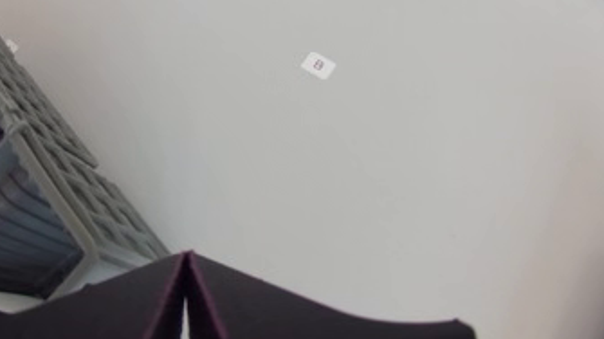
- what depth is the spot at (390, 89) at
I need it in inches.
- 9.8 inches
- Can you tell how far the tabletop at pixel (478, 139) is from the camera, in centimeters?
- 24.1 centimeters
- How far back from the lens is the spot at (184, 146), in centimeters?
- 22.7 centimeters
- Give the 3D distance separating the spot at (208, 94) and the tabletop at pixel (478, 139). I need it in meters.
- 0.171 meters
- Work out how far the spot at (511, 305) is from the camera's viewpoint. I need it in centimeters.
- 20.8 centimeters
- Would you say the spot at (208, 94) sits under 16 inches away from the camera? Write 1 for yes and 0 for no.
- 1
